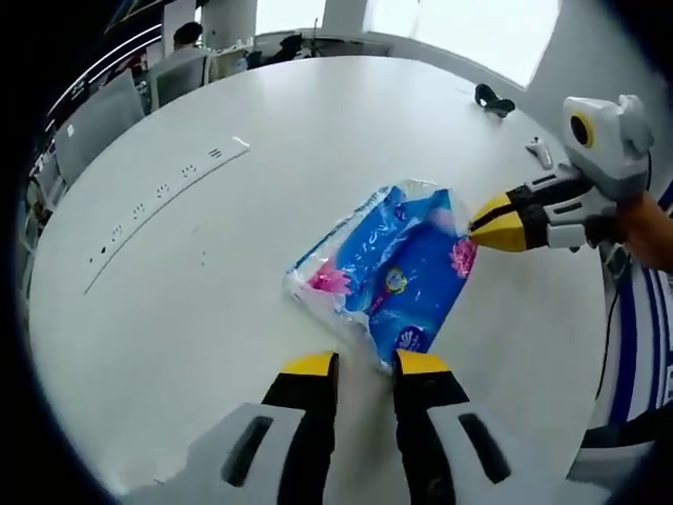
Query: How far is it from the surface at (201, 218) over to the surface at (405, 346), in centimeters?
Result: Approx. 20.4 centimetres
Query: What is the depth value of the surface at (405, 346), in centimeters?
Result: Approx. 12.7 centimetres
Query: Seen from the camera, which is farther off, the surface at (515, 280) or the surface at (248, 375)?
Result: The surface at (515, 280)
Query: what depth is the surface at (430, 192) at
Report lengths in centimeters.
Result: Approx. 17.0 centimetres
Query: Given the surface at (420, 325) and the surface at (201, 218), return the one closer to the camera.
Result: The surface at (420, 325)
